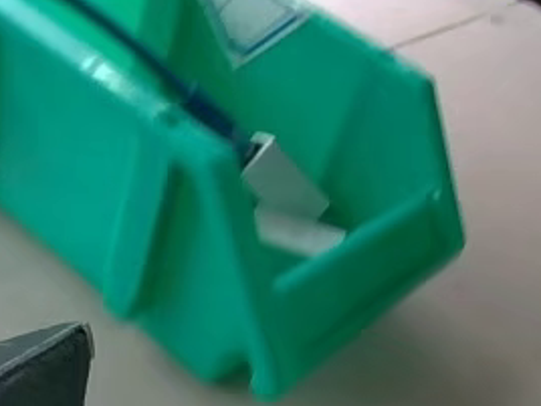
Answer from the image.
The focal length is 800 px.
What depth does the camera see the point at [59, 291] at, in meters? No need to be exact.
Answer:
About 0.25 m
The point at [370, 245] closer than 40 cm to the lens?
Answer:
Yes
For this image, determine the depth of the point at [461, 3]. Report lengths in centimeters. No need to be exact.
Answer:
About 63 cm
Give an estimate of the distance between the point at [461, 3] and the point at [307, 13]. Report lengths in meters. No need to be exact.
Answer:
About 0.36 m
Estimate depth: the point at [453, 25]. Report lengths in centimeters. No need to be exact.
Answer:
About 58 cm
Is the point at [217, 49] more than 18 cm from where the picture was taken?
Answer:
Yes
